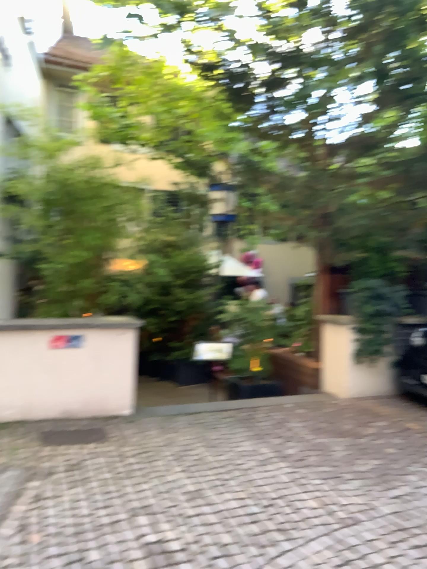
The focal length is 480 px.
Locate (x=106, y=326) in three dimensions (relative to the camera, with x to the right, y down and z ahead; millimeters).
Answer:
(-1008, 462, 4566)

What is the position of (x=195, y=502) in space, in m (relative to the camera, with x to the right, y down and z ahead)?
(-0.10, 1.39, 2.96)

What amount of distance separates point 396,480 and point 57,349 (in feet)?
9.84

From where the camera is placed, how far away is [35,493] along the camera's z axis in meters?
2.92

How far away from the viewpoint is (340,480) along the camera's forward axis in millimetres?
3436

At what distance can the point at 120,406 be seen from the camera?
4590 millimetres

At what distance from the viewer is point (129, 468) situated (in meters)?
3.38

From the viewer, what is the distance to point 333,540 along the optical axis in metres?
2.66

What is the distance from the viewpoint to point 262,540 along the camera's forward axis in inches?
103

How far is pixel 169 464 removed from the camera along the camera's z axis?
349 cm

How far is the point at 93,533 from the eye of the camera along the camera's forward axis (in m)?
2.54

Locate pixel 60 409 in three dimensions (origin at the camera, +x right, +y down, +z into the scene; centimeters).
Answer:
(-140, 120, 441)

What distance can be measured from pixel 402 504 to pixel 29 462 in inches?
100

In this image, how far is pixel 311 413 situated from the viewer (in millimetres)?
4902

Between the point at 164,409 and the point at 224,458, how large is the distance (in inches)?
48.2
